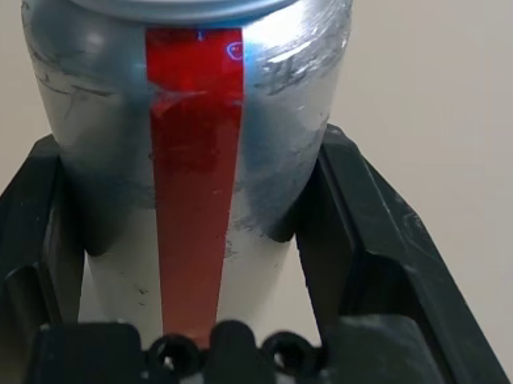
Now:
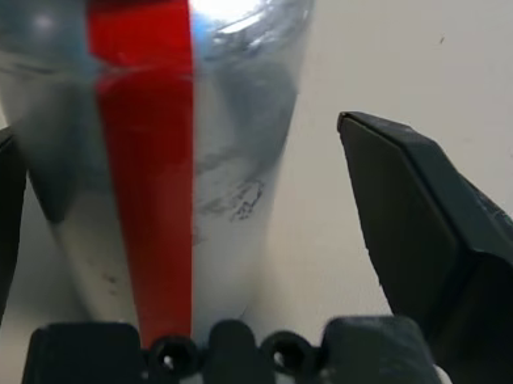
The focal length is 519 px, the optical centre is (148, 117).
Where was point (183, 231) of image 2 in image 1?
on the gripper
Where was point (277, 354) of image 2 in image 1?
on the gripper
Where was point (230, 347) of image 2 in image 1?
on the gripper
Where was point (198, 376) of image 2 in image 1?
on the gripper
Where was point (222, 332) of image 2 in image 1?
on the gripper
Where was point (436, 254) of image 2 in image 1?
on the gripper
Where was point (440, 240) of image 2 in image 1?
on the gripper
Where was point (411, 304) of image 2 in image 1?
on the gripper
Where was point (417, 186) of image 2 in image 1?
on the gripper
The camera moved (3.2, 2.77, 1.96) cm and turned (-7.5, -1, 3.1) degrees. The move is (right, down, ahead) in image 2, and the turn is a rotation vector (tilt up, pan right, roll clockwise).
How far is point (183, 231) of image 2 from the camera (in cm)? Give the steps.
In image 1: it moves with the camera, so can't triangulate
Depth ≈ 8.8 cm
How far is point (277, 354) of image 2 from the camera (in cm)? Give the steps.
In image 1: it moves with the camera, so can't triangulate
Depth ≈ 6.3 cm
